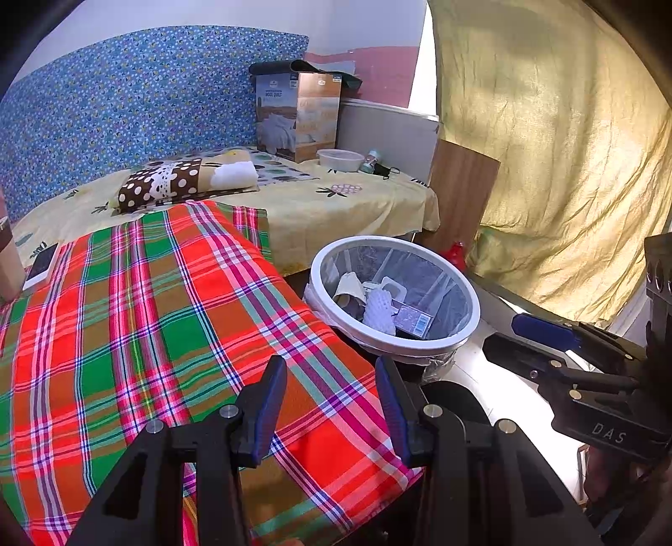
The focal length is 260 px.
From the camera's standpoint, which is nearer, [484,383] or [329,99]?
[484,383]

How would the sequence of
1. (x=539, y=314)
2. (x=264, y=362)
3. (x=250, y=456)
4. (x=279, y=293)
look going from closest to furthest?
(x=250, y=456) → (x=264, y=362) → (x=279, y=293) → (x=539, y=314)

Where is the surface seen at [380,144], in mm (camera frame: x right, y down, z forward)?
(241, -771, 1154)

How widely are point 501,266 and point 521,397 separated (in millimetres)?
565

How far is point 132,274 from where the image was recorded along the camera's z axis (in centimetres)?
27.1

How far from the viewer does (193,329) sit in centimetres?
22.9

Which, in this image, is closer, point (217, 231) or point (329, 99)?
point (217, 231)

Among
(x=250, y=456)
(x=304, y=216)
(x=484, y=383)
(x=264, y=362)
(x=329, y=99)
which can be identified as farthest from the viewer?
(x=329, y=99)

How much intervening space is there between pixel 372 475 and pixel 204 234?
370 mm

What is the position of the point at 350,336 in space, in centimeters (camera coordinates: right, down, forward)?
(1.8, 4.3, 26.8)

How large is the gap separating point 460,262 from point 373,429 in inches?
40.05

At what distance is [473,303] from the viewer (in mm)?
325

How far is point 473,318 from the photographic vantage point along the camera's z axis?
0.297 m

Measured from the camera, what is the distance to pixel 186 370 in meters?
0.195

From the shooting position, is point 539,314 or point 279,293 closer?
point 279,293

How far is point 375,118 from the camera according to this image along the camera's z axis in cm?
109.6

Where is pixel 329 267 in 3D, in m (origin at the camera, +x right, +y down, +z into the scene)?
(-0.006, -0.041, 0.390)

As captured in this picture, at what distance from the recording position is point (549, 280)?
831 mm

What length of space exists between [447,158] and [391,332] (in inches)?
38.88

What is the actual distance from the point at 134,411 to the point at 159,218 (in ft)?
1.173

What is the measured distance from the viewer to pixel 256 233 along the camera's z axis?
563mm

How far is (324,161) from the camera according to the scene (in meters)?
1.114

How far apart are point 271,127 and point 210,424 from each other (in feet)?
4.844
